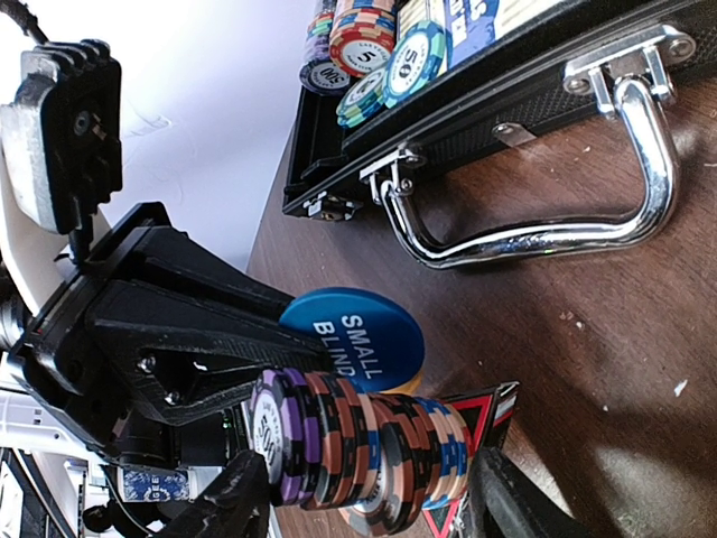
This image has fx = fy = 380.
**Question:** in this photo, which way does the disc at (307, 402) have to slide to end up at the black case at (511, 83): right or left?
**Answer:** Right.

**Question:** Which vertical direction in the frame moves the gripper away from the black case at (511, 83)?
**Answer:** Down.

**Question:** Based on this camera view, which vertical direction (down or up) increases the gripper's clearance from the disc at (307, 402)?
**Answer:** Down.

